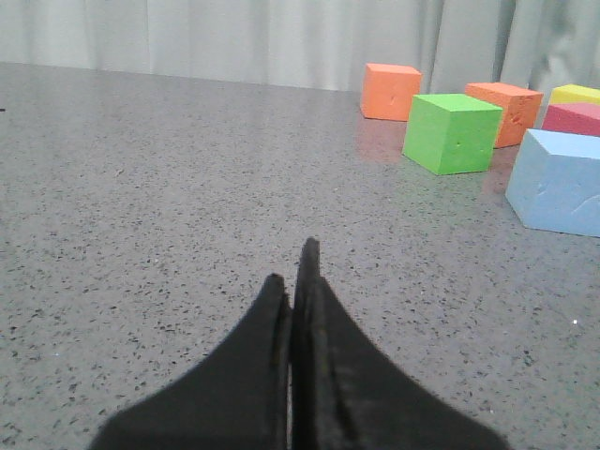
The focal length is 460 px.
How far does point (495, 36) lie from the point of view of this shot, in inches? 27.6 inches
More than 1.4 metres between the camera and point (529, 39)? no
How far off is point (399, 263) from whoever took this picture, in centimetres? 28.6 centimetres
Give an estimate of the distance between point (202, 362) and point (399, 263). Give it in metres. 0.223 metres
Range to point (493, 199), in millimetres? 391 millimetres
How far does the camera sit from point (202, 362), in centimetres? 7.7 centimetres
